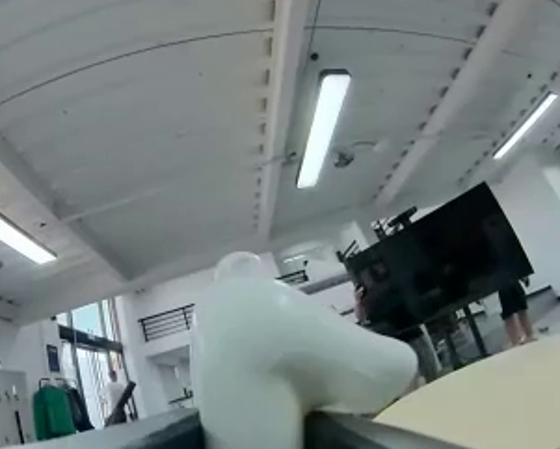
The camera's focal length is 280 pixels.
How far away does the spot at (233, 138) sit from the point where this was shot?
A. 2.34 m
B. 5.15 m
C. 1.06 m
A. 2.34 m
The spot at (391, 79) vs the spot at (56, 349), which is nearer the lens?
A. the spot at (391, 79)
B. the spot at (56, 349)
A. the spot at (391, 79)
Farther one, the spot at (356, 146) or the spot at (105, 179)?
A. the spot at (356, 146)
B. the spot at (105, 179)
A. the spot at (356, 146)
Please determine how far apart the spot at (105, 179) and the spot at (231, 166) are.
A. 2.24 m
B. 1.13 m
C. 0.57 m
B. 1.13 m
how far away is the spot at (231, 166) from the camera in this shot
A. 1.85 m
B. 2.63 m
B. 2.63 m
